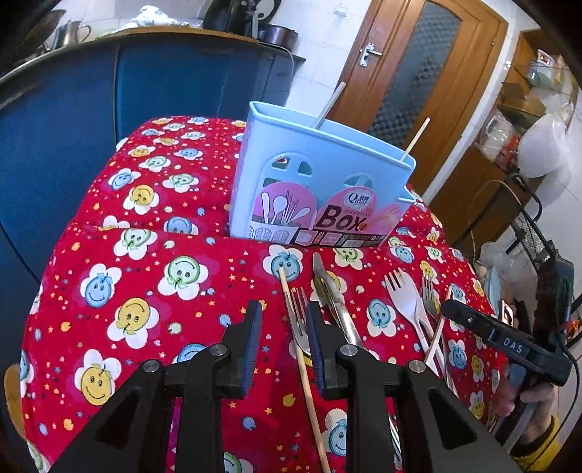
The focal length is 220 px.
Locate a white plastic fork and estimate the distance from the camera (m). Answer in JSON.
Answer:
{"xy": [404, 302], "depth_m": 0.198}

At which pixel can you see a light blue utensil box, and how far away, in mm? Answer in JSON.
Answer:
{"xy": [320, 189], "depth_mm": 172}

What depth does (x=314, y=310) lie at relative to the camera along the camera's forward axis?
4.22 inches

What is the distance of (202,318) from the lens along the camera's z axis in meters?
0.145

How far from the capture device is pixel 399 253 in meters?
0.256

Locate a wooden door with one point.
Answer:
[411, 73]

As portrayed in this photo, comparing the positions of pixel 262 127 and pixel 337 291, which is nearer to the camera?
pixel 262 127

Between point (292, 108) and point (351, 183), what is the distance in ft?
4.878

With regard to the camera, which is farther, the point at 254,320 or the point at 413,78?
the point at 413,78

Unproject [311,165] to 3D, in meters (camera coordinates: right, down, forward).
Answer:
(0.019, -0.062, 0.158)

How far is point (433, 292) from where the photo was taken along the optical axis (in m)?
0.226

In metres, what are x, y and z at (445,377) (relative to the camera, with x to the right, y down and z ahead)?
(0.154, 0.124, 0.149)

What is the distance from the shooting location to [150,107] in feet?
1.479

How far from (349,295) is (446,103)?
59.59 inches

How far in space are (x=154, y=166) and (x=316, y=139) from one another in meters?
0.207

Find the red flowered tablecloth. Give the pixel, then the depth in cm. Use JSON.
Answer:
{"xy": [146, 291], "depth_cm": 14.2}

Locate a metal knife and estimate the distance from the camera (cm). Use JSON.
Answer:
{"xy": [331, 291], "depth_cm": 18.7}

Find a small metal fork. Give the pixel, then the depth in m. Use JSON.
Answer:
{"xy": [301, 341], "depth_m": 0.151}

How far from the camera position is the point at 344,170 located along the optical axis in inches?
6.44

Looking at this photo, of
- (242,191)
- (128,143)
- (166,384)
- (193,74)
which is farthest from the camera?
(193,74)

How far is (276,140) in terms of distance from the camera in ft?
0.466

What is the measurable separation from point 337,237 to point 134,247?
0.191m

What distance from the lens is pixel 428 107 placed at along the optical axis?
980 millimetres
